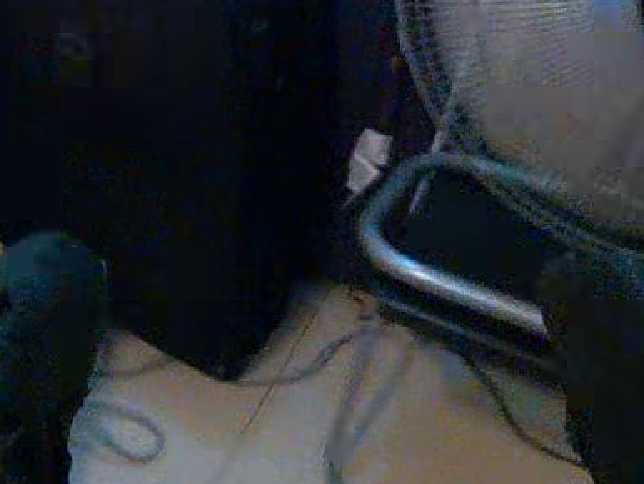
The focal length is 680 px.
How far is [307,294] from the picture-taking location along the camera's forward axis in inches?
45.67

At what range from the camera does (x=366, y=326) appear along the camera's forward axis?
1.120 meters

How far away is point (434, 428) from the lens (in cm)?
99.1

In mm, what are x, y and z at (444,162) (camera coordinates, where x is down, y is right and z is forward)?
(-87, 133, 749)

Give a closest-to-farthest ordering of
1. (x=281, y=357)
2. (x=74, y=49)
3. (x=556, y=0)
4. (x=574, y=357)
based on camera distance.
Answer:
(x=574, y=357), (x=556, y=0), (x=74, y=49), (x=281, y=357)

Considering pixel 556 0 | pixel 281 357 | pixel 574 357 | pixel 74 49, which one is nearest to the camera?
pixel 574 357

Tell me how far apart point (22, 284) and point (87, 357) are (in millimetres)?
13

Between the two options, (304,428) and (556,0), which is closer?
(556,0)

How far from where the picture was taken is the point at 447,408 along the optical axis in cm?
101.9

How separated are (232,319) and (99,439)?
0.793ft

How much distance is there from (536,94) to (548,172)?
0.071 meters

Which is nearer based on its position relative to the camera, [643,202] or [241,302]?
[643,202]

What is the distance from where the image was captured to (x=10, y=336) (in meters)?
0.070

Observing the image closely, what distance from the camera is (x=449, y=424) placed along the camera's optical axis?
3.270ft

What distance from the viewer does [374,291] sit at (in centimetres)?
60.9

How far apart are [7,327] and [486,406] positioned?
1.026 meters

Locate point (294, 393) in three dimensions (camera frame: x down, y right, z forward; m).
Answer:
(0.221, -0.042, 1.005)

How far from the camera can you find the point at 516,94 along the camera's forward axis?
21.36 inches

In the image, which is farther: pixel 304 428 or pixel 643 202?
pixel 304 428

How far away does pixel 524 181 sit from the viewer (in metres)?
0.586

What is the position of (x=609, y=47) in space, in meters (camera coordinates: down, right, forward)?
(-0.133, 0.197, 0.471)

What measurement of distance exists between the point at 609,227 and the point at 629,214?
2.4cm

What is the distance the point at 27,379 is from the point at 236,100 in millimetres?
660
